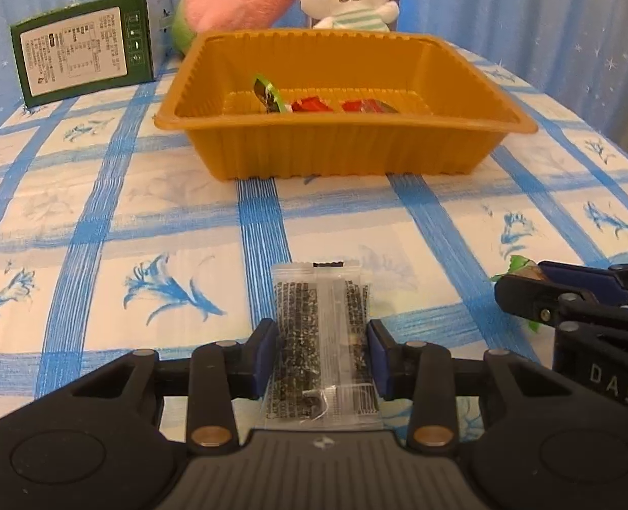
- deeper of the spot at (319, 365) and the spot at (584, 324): spot at (319, 365)
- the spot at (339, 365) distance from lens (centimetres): 14.1
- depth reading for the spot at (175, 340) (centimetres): 18.5
